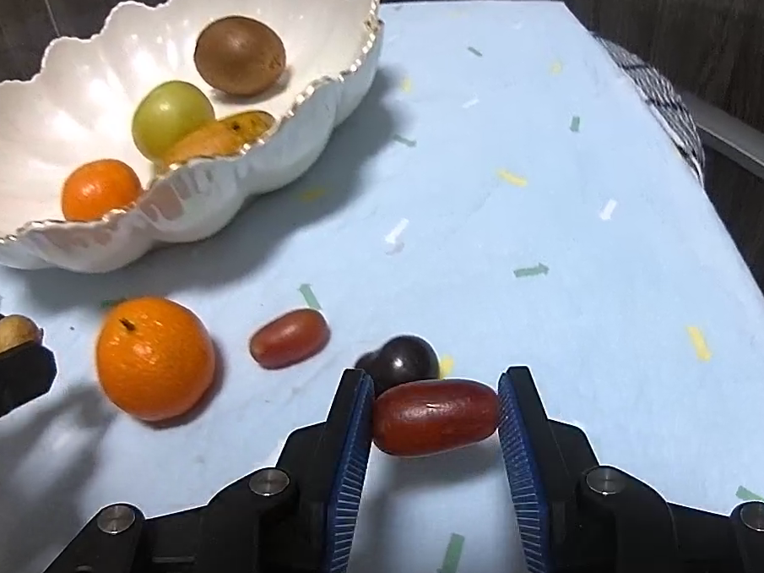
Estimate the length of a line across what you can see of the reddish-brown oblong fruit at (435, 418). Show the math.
Physical size ≈ 1.8 cm
Edges: (431, 380), (439, 452)
Size in the image = √((439 − 431)² + (452 − 380)²) = 72 px
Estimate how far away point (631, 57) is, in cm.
34.2
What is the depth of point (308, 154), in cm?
22.1
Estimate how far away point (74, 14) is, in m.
0.453
